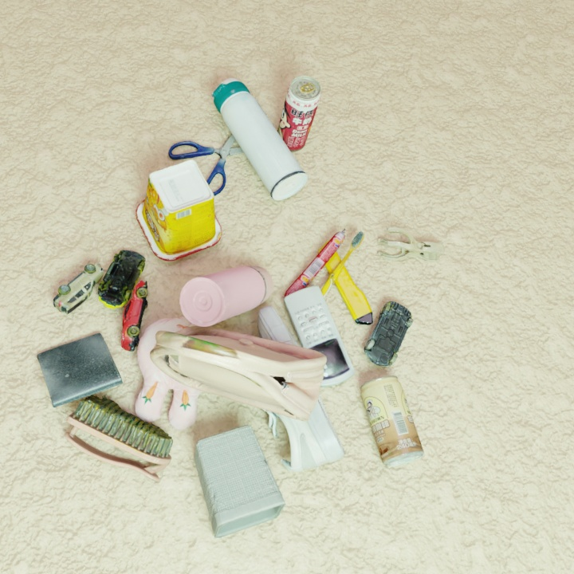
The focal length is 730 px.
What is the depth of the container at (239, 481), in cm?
95.3
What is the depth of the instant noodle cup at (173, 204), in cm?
110.3
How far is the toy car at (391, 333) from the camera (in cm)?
109.3
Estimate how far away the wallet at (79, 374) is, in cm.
100.7
